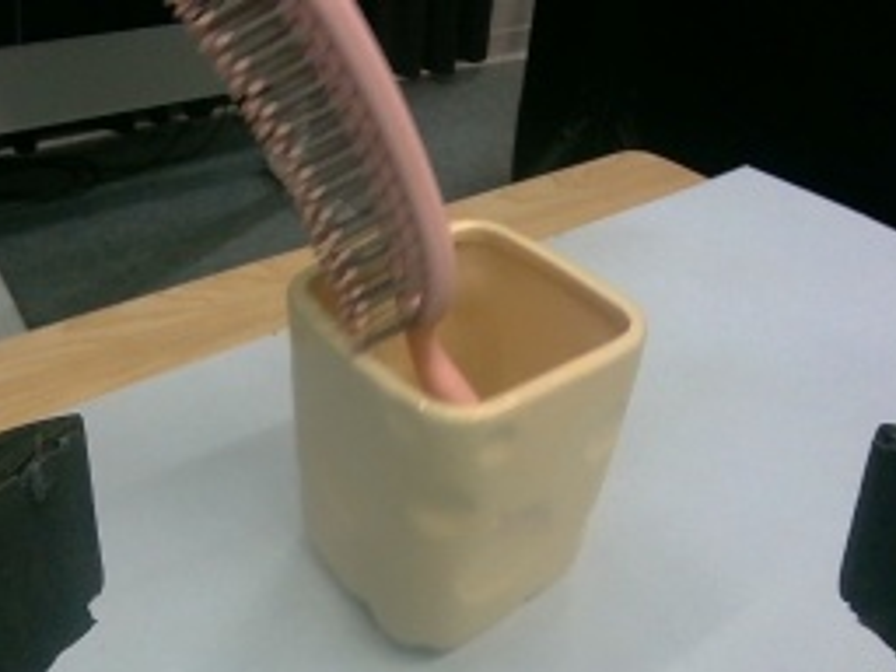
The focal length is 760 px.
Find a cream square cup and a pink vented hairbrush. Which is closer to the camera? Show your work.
Cream square cup: pixel (446, 488), depth ~ 19.4 cm
Pink vented hairbrush: pixel (292, 54), depth ~ 14.7 cm
Compare the depths: 14.7 < 19.4
Closer to the camera: pink vented hairbrush
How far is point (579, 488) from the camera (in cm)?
23.1
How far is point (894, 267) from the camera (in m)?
0.461
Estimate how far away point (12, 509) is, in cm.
7.1
